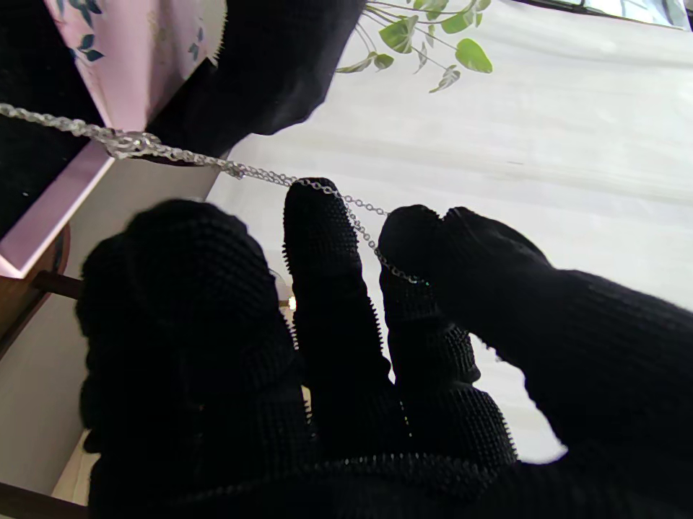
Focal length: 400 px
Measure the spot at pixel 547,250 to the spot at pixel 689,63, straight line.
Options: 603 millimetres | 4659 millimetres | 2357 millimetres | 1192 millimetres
603 millimetres

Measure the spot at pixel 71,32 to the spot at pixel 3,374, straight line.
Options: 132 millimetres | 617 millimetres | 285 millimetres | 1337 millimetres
285 millimetres

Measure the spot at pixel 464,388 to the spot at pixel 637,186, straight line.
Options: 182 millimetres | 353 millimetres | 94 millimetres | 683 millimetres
683 millimetres

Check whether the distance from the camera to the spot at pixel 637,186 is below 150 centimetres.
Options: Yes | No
Yes

